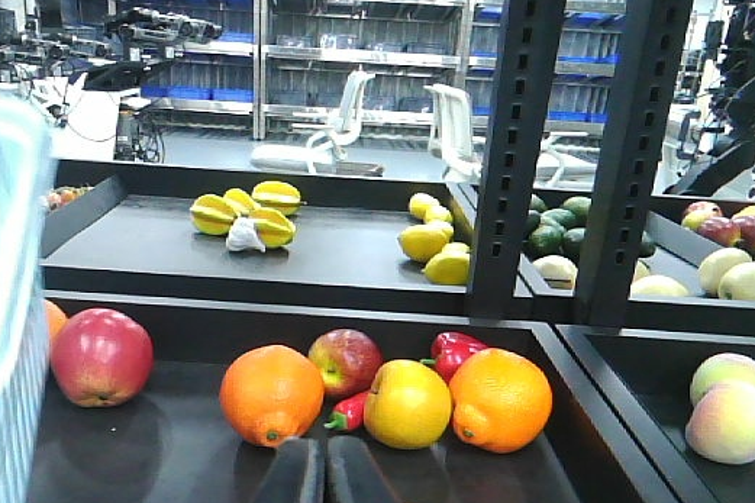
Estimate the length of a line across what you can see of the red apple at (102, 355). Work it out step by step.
Real span ≈ 9.7 cm
Opposite edges: (102, 308), (102, 406)
Apparent span = 406 − 308 = 98 px
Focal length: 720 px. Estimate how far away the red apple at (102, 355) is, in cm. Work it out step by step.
Distance = focal length × real span / apparent span = 720 × 9.7 / 98 = 71.3 cm
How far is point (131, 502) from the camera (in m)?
0.586
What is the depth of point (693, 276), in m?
1.264
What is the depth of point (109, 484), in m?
0.608
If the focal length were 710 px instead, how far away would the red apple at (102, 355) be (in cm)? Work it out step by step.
Distance = focal length × real span / apparent span = 710 × 9.7 / 98 = 70.3 cm
